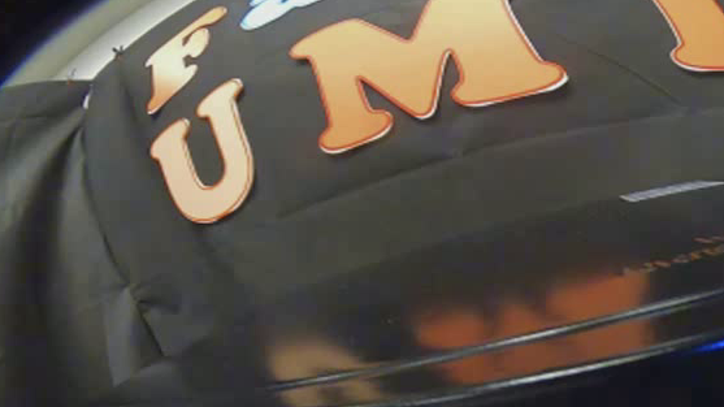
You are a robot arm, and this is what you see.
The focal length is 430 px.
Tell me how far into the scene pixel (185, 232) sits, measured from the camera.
82.2 centimeters
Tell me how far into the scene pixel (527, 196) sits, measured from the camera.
54.8 centimeters
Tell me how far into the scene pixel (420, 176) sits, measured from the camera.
60.8 centimeters
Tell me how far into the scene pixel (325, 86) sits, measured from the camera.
65.5 centimeters
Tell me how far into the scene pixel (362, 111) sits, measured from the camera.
63.5 centimeters
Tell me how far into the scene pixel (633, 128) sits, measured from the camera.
48.0 centimeters
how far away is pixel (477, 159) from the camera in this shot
57.2 centimeters
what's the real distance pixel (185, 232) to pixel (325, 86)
42.1 centimeters
